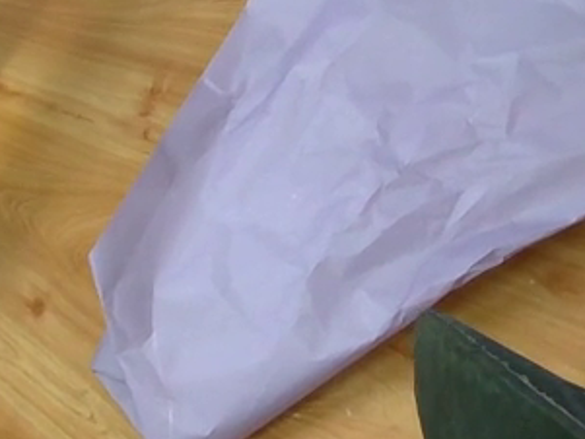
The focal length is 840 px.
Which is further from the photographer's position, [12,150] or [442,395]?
[12,150]

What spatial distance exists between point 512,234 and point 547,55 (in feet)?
0.261

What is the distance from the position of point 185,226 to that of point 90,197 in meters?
0.167

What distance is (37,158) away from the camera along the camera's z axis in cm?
62.1

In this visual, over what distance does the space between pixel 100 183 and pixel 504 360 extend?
0.488m

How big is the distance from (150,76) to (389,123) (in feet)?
0.845

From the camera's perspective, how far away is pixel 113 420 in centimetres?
47.3

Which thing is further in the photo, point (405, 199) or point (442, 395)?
point (405, 199)

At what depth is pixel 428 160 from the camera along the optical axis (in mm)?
395

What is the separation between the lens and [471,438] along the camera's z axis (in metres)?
0.119

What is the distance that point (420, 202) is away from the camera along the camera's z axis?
0.393 meters

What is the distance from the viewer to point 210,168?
0.437 m

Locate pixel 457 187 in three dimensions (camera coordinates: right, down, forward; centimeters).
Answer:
(7.2, -1.4, 38.9)

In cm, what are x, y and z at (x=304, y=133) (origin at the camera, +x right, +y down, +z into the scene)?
(0.4, -4.3, 42.1)

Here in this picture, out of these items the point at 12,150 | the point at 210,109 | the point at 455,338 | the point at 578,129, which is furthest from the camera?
the point at 12,150

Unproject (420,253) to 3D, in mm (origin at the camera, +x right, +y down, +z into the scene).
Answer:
(56, 16, 389)

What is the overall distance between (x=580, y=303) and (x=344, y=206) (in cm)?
11.3

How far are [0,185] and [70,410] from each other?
0.712ft

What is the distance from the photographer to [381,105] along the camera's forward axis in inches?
16.03

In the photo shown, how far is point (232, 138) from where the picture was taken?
43.6 centimetres

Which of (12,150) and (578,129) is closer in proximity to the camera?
(578,129)

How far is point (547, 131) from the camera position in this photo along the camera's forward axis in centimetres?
38.0

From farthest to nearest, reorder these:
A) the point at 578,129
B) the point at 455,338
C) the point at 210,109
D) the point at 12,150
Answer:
the point at 12,150 → the point at 210,109 → the point at 578,129 → the point at 455,338
